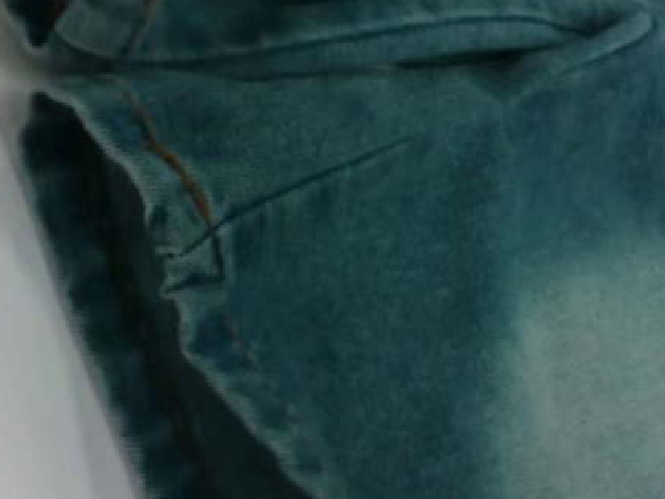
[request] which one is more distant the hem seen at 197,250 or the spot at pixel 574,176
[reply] the spot at pixel 574,176
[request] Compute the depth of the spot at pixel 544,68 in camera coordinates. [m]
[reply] 0.275 m
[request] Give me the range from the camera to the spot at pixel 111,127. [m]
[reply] 0.179 m
